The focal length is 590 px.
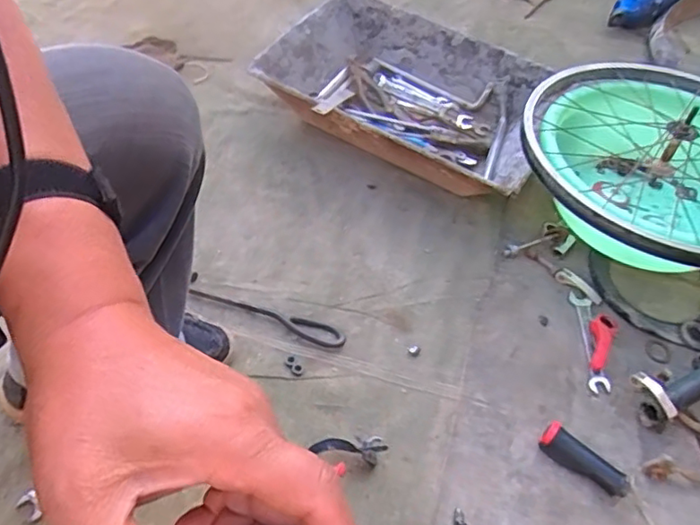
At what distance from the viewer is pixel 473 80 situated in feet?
3.48

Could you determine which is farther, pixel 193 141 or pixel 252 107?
pixel 252 107

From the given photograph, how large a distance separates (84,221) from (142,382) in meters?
0.08

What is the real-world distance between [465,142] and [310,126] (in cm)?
26.9

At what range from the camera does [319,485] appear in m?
0.22

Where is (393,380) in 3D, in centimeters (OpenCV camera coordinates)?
(5.7, 15.2, 77.8)

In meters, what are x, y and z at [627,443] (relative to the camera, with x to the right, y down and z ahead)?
(0.336, 0.218, 0.736)

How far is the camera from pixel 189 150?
41.5 cm

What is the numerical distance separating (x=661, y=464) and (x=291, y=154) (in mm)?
682

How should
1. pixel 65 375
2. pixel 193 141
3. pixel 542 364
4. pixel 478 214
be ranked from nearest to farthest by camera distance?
pixel 65 375, pixel 193 141, pixel 542 364, pixel 478 214

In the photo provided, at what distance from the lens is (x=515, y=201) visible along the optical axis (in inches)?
37.29

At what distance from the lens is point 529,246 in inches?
35.32

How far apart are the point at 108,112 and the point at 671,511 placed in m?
0.72

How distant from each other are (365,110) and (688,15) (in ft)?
2.30

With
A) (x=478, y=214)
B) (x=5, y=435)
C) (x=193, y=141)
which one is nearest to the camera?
(x=193, y=141)

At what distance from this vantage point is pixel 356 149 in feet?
3.31

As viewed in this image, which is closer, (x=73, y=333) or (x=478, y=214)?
(x=73, y=333)

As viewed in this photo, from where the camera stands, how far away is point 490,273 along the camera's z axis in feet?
2.88

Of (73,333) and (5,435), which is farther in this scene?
(5,435)

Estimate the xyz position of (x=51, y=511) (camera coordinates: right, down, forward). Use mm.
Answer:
(-98, 82, 197)

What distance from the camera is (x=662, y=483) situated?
710 mm

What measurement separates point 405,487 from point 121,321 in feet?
1.78

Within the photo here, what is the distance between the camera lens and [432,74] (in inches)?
43.34
